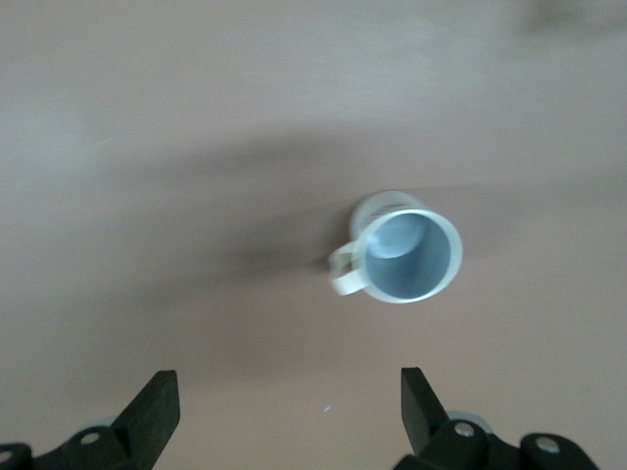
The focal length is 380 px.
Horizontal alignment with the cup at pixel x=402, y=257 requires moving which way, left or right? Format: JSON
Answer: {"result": "right"}
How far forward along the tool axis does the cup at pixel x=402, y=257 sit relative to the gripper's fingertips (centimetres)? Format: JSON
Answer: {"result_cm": 24}
